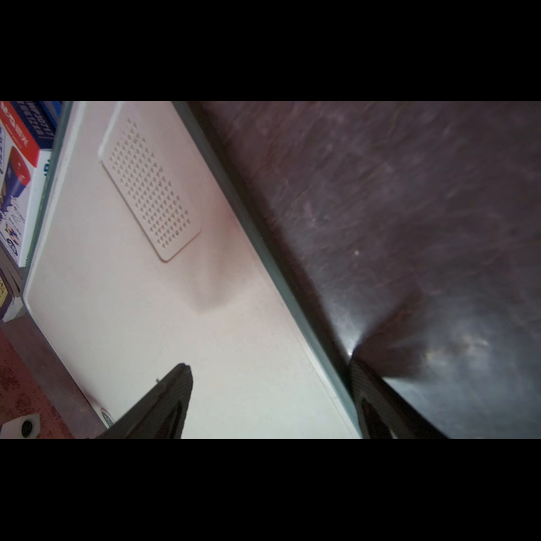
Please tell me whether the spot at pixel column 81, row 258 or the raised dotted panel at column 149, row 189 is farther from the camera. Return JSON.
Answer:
{"answer": "spot at pixel column 81, row 258"}
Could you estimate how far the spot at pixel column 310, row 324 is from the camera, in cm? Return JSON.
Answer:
{"answer_cm": 9.1}
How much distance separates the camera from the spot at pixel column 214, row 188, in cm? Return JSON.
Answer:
{"answer_cm": 8.9}
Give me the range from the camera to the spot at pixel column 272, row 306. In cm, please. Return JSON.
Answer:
{"answer_cm": 9.9}
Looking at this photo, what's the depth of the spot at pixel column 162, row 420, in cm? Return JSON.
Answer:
{"answer_cm": 7.4}
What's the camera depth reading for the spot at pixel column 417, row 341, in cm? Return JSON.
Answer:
{"answer_cm": 7.8}
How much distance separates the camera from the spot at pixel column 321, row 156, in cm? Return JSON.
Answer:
{"answer_cm": 7.1}
